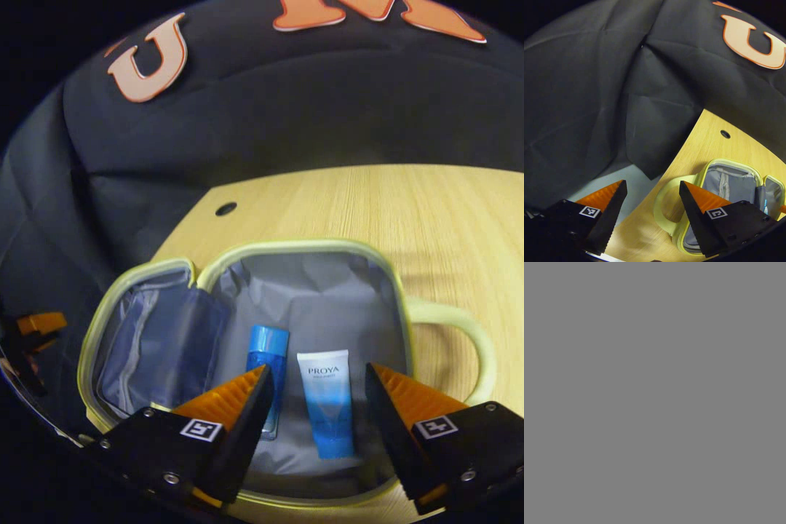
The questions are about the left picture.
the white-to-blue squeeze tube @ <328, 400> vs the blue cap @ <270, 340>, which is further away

The blue cap.

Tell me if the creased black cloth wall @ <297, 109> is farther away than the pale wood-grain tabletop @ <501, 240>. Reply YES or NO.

YES.

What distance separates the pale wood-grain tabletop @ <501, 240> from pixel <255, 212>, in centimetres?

About 44.3cm.

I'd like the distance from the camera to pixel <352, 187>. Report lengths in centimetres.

About 39.9cm.

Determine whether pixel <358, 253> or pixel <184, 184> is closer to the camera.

Pixel <358, 253>.

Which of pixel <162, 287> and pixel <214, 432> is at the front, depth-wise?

Pixel <214, 432>.

